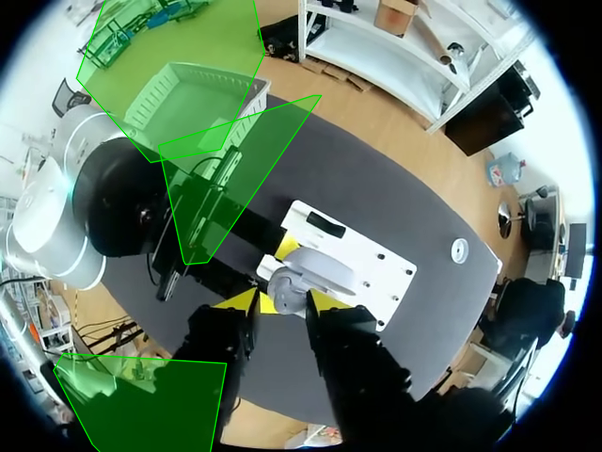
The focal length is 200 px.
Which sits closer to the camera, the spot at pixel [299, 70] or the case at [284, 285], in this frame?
The case at [284, 285]
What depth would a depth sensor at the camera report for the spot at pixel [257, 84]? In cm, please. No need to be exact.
33cm
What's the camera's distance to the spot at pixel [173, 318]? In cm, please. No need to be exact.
35cm
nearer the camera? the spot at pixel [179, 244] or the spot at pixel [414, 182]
The spot at pixel [179, 244]
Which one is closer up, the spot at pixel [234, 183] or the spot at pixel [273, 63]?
The spot at pixel [234, 183]
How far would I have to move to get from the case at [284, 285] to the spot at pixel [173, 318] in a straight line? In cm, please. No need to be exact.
40cm
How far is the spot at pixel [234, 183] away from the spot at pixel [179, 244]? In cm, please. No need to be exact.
27cm
